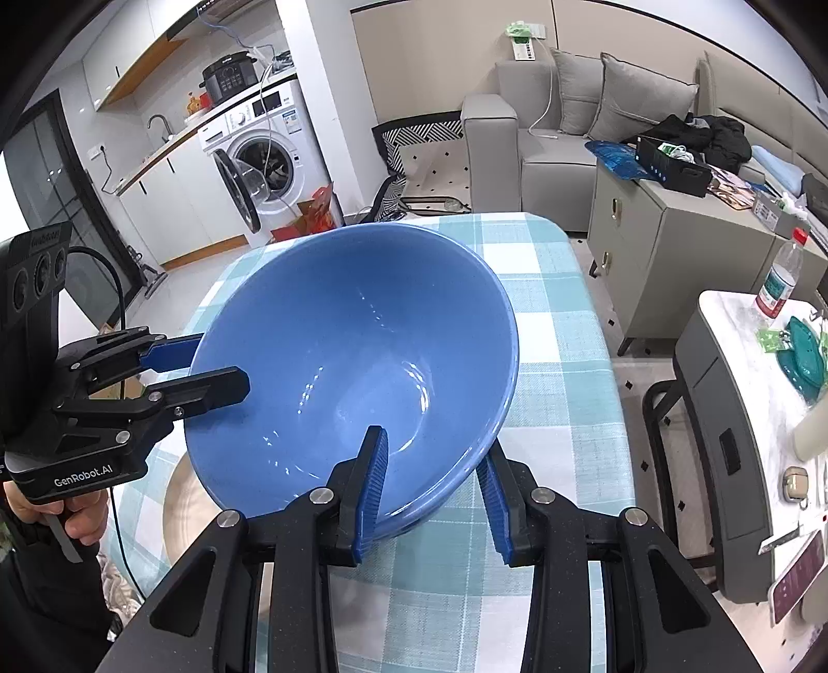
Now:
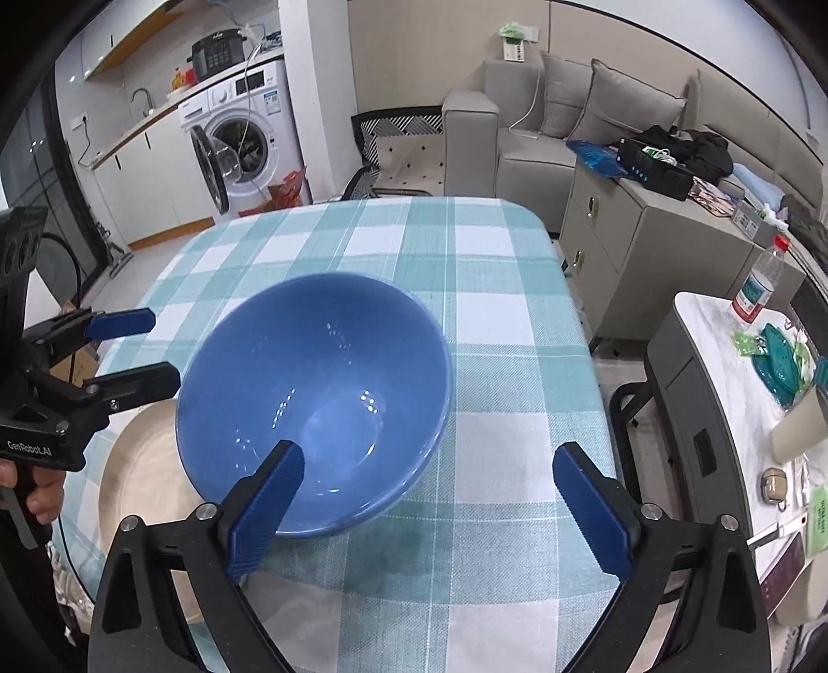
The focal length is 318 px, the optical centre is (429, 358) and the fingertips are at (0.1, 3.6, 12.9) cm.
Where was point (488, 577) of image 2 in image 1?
[516, 572]
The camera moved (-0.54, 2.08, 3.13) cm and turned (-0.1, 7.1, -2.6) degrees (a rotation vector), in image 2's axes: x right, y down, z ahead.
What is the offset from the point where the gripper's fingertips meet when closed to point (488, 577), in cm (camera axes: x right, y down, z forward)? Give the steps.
Same point in image 1: (516, 572)
Lens distortion: too large to triangulate
Depth by eye ≈ 17.5 cm
Right of the camera ≈ 4.0 cm
Down from the camera ≈ 14.8 cm
Offset = (right, down, depth) − fingertips = (4.0, 14.8, 17.5) − (0.1, 3.6, 12.9) = (3.9, 11.2, 4.6) cm
Between the fingers? no
